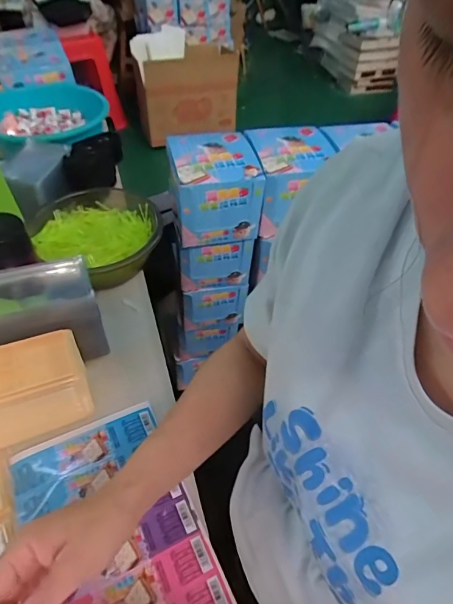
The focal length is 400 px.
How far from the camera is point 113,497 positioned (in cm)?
32.4

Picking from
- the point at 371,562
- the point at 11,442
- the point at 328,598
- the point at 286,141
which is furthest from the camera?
the point at 286,141

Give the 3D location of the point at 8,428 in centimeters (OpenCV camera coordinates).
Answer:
(-25.2, 14.7, 46.1)

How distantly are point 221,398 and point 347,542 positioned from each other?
0.186 m

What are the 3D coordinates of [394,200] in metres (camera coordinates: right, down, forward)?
(0.106, -0.064, 0.252)

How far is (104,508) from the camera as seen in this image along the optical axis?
316mm

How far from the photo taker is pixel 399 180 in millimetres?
250

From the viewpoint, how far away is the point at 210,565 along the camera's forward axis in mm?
412

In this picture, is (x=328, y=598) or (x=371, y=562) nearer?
(x=371, y=562)

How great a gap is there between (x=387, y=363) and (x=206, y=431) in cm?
20.8

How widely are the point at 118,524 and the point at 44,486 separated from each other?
0.616ft

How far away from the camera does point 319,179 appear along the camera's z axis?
0.291 metres

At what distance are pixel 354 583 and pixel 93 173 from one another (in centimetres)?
85.1

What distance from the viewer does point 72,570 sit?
28.6 cm

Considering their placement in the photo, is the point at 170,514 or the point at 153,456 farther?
the point at 170,514

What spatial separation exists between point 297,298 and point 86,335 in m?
0.340

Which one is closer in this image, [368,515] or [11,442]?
[368,515]

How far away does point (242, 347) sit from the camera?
1.477 feet

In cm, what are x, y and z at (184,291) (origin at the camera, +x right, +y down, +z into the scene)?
(-8.9, -2.1, 84.9)

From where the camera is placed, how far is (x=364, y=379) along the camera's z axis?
0.259m

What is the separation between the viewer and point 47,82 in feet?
3.623

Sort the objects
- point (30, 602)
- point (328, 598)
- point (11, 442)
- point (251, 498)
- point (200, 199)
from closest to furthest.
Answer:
point (30, 602) < point (328, 598) < point (251, 498) < point (11, 442) < point (200, 199)

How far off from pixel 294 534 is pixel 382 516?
0.153 metres
